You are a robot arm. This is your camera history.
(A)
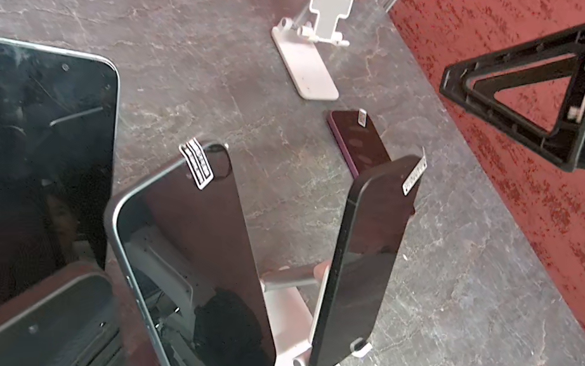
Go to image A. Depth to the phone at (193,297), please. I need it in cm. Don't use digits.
Twenty centimetres
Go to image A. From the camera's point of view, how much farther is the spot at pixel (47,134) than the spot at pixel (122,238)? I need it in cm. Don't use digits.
Five centimetres
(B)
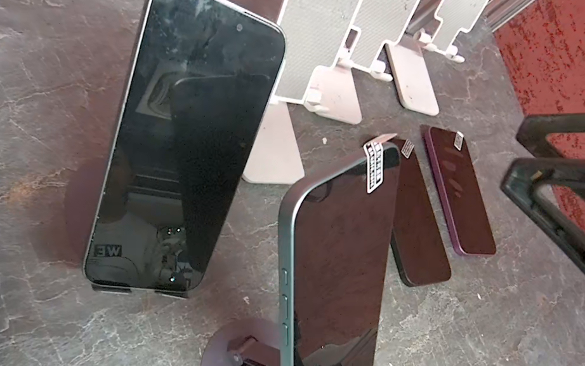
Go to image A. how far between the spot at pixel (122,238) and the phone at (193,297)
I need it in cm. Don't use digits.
Five centimetres
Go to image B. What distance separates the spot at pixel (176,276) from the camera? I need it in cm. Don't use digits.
Twenty-four centimetres
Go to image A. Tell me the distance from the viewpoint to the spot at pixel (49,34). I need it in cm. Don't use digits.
Thirty-nine centimetres
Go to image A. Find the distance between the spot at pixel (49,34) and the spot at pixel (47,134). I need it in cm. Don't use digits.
Twenty-three centimetres
